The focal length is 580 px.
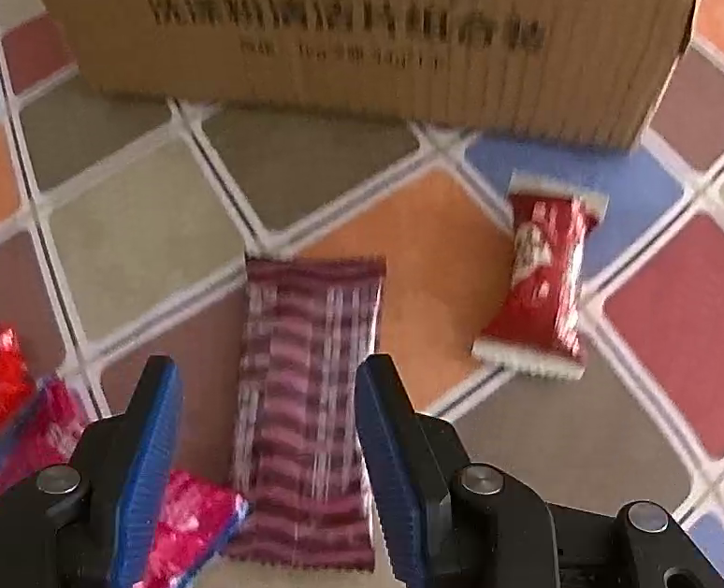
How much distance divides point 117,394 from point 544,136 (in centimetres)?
17.6

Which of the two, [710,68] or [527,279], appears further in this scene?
[710,68]

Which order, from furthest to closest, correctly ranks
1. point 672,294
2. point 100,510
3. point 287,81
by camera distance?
point 287,81, point 672,294, point 100,510

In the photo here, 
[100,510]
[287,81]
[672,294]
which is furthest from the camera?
[287,81]

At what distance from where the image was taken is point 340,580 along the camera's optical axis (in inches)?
5.95

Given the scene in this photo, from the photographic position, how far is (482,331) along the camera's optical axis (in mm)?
172

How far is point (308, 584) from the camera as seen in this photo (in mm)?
151

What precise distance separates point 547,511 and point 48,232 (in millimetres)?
206

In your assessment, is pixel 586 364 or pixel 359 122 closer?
pixel 586 364

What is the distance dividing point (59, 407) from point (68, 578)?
0.115 metres

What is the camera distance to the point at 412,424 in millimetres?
97

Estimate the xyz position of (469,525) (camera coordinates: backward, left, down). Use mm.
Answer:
(-80, -17, 34)

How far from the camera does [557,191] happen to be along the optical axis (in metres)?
0.183

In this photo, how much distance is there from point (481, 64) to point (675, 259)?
9.7 cm

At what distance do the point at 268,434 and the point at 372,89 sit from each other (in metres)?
0.122

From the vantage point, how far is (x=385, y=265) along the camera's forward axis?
0.185 metres

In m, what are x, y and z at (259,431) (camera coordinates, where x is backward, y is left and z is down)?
(-0.162, 0.029, 0.040)

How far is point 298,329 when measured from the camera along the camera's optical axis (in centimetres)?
17.5

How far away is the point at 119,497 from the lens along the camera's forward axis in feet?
0.246

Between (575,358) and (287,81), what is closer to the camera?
(575,358)

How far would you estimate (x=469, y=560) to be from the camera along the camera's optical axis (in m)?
0.074

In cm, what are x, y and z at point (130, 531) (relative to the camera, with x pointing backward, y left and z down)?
(-7.3, 3.1, 3.5)

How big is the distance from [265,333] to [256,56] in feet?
0.321
